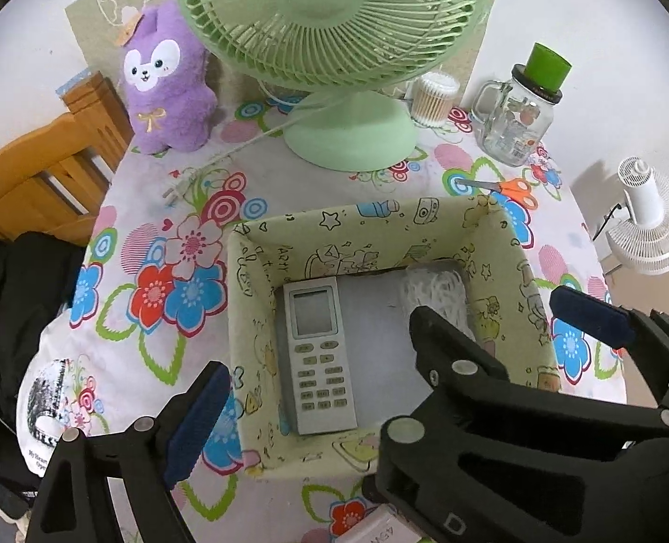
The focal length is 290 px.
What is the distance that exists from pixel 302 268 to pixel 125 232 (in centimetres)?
24.7

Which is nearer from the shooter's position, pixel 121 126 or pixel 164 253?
pixel 164 253

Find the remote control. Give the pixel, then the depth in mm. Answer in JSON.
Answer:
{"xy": [318, 357], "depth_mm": 210}

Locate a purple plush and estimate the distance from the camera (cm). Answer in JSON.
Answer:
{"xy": [165, 95], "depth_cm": 25.8}

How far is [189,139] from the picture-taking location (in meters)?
0.32

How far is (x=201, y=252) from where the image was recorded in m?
0.28

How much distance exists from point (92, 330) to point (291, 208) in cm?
27.1

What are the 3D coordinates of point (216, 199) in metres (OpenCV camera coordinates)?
(-0.136, -0.084, 0.306)

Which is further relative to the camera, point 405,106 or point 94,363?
point 405,106

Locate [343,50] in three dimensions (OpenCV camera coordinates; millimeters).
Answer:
(7, -154, 158)

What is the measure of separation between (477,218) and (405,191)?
0.13 metres

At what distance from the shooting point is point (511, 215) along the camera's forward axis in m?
0.31

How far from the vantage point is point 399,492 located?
1.89 inches

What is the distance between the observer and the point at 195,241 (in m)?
0.28

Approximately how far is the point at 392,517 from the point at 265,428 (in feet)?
0.44

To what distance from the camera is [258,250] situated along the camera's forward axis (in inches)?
7.60

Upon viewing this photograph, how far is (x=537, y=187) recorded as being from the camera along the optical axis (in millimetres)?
335

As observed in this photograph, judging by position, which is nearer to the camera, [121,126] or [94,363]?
[94,363]

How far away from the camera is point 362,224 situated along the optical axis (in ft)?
0.62
